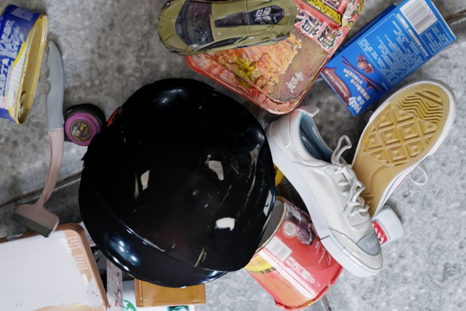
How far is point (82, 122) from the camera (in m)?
0.715
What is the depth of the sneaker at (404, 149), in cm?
71.7
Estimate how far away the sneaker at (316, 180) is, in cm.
69.7
